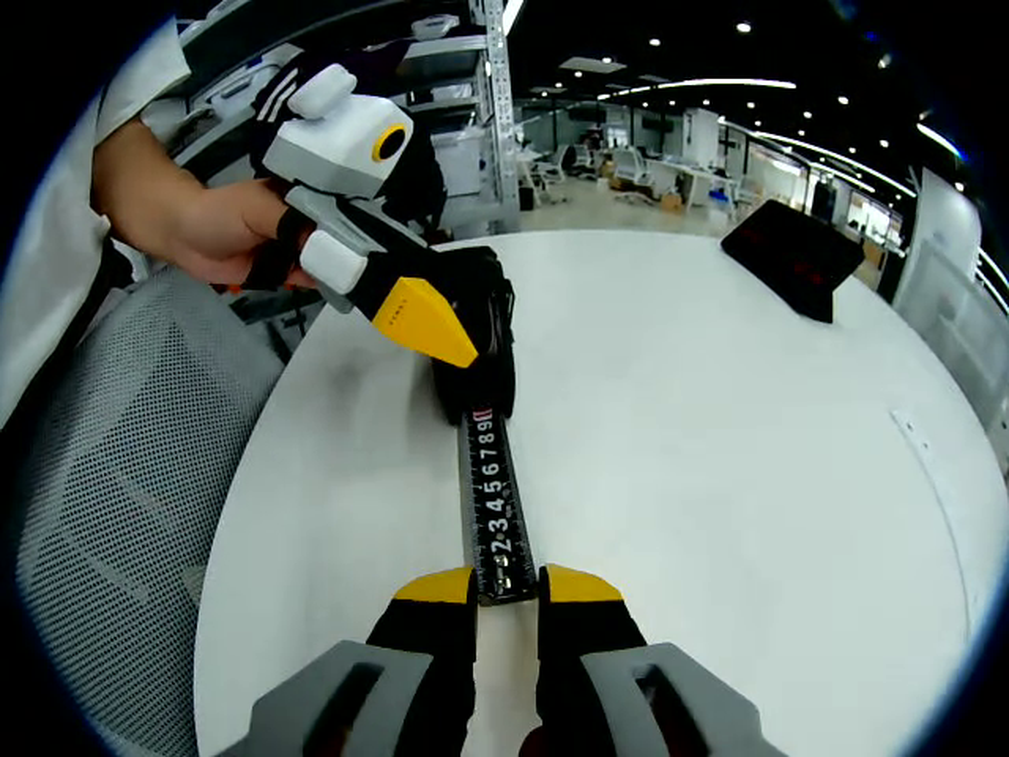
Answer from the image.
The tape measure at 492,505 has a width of 26 mm.
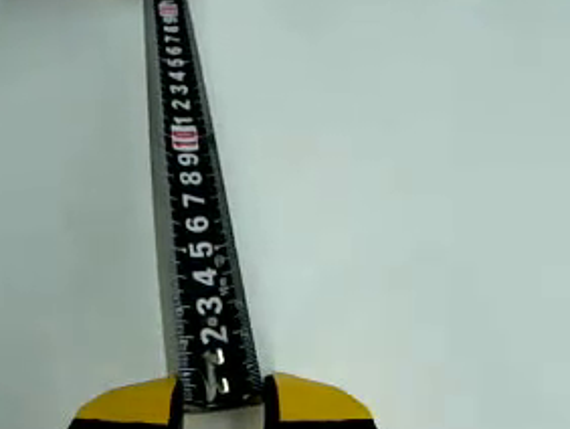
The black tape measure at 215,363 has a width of 26 mm.
